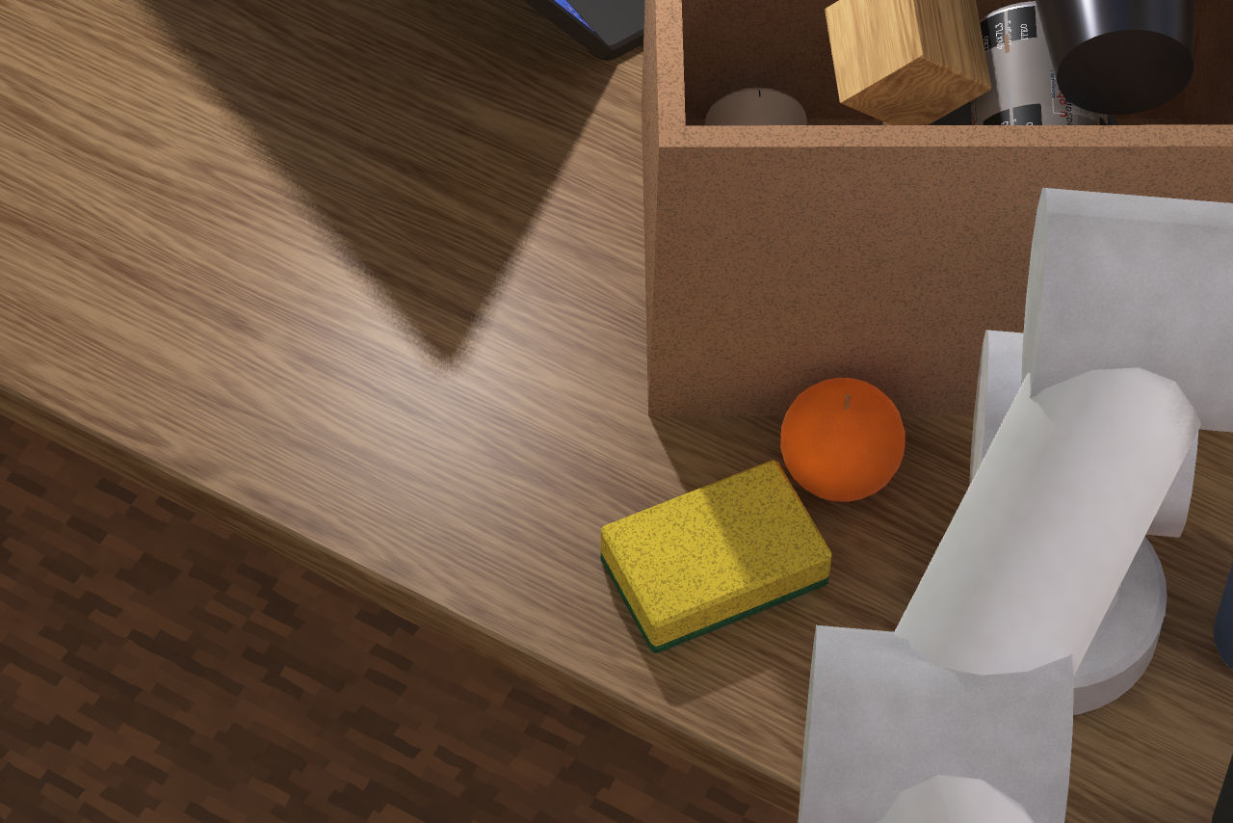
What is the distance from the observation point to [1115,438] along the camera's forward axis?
4.369ft

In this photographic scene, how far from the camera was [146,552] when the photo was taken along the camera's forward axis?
253.5cm

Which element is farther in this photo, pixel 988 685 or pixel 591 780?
pixel 591 780

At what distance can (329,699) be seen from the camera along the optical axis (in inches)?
97.36

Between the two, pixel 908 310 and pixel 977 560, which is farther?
pixel 908 310

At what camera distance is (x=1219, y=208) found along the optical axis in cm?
135.2

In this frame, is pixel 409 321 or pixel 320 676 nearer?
pixel 409 321

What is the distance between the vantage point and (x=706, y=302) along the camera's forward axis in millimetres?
1766

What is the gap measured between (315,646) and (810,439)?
787 mm

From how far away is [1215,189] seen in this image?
1.697 metres

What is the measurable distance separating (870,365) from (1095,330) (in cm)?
48.5

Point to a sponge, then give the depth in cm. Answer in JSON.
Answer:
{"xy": [715, 556], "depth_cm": 176.9}

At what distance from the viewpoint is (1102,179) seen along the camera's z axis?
1690mm

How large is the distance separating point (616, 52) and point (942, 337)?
0.285 meters

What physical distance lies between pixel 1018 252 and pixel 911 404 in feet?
0.443

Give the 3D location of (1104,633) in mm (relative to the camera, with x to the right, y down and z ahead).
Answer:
(232, 105, 1740)

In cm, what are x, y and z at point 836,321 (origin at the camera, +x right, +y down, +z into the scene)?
(10.7, -4.4, 178.1)

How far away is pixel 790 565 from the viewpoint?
1.767 m
